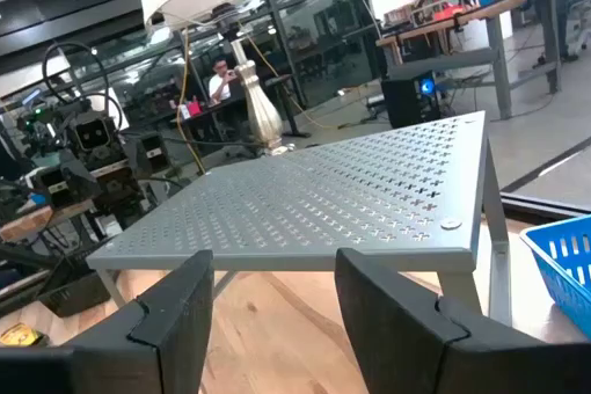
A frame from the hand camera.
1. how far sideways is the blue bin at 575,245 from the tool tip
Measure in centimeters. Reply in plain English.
The lateral move that lines the hand up with the blue bin at 575,245 is 23.7 cm right.
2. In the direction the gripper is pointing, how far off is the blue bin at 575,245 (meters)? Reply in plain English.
The fingertips would draw even with the blue bin at 575,245 after a forward move of 0.160 m.
